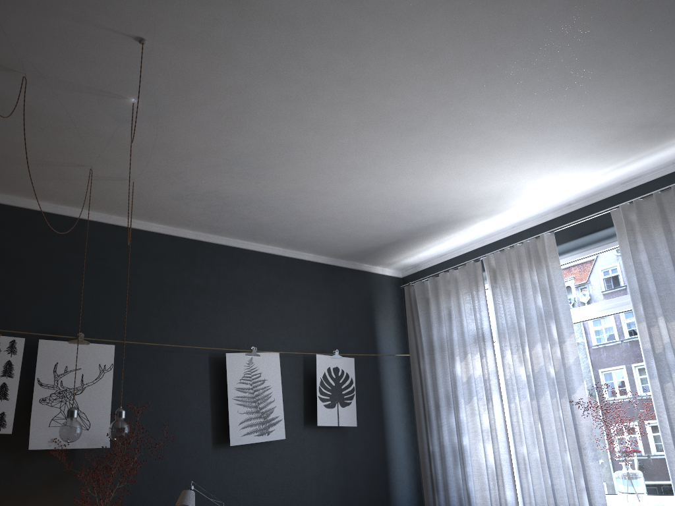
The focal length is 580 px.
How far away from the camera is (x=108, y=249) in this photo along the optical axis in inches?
161

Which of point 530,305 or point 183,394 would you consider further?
point 530,305

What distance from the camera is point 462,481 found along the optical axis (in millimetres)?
4666

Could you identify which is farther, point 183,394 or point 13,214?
point 183,394

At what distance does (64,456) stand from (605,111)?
12.1ft

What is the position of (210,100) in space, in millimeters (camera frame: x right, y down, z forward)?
(-635, -810, 2924)

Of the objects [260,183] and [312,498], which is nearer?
[260,183]

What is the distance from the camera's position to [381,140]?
11.1 feet

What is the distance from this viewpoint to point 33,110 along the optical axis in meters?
2.91

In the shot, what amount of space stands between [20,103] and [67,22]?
2.30 feet

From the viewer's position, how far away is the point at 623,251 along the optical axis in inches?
155

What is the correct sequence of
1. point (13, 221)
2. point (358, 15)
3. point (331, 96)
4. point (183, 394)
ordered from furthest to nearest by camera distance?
1. point (183, 394)
2. point (13, 221)
3. point (331, 96)
4. point (358, 15)

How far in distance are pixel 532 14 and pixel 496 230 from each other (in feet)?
8.54

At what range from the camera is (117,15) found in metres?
2.34

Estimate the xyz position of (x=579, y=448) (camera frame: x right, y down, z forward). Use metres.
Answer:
(1.62, 1.25, 3.91)

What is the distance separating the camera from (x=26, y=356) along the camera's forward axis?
3.58 metres

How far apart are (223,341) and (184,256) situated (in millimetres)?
712

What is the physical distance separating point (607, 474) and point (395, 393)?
1.85 metres

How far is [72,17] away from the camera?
7.67 ft

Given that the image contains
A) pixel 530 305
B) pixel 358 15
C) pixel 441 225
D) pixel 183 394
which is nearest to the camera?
pixel 358 15

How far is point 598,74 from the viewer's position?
9.57 ft

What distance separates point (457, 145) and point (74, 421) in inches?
103

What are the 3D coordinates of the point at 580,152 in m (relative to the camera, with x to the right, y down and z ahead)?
(1.53, -0.69, 3.68)
